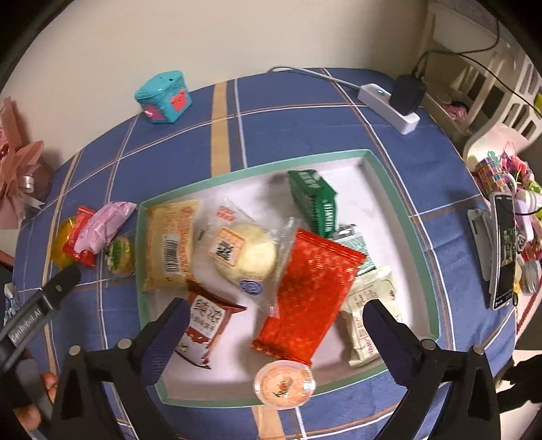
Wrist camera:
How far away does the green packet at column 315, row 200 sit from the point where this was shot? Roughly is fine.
15 centimeters

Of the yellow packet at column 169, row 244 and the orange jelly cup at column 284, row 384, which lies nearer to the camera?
the orange jelly cup

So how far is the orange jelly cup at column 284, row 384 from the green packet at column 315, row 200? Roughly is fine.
15 centimeters

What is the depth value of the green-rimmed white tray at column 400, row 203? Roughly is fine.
19 centimeters

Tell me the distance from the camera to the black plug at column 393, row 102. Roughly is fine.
24 centimeters

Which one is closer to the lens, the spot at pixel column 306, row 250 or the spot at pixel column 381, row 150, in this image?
the spot at pixel column 306, row 250

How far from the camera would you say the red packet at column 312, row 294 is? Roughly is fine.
16 centimeters

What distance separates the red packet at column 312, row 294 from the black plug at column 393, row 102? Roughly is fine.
32 centimeters

